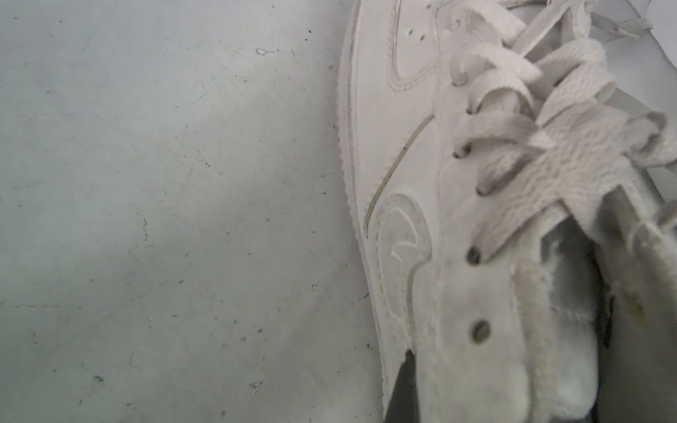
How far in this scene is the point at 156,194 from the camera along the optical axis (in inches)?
6.39

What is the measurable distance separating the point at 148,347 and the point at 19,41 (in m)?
0.12

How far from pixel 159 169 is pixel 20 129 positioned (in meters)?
0.04

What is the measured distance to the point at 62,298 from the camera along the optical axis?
15.3 cm

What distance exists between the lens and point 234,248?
164 millimetres

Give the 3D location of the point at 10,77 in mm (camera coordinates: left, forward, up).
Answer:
(115, 161, 47)

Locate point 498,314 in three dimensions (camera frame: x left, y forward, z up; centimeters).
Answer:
(-2.8, 6.2, -1.7)

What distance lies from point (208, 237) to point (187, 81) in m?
0.06

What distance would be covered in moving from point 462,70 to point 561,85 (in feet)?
0.09

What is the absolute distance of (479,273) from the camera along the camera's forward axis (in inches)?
2.60

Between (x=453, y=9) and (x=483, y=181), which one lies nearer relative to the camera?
(x=483, y=181)

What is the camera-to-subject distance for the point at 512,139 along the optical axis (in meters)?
0.07

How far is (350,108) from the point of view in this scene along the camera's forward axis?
5.47 inches

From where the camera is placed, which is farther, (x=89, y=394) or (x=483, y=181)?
(x=89, y=394)

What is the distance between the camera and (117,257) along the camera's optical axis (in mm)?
157

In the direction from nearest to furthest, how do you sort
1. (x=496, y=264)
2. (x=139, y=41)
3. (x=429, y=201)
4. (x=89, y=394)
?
1. (x=496, y=264)
2. (x=429, y=201)
3. (x=89, y=394)
4. (x=139, y=41)

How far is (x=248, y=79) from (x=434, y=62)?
0.10m

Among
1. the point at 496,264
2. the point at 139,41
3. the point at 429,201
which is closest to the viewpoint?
the point at 496,264

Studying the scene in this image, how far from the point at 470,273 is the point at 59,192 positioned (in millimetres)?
151

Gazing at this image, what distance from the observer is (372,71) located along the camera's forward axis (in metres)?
0.13

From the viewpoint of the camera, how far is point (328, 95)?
0.592ft

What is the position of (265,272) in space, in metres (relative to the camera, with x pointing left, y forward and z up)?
(0.027, 0.164, -0.022)

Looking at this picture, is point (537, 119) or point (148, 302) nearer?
point (537, 119)
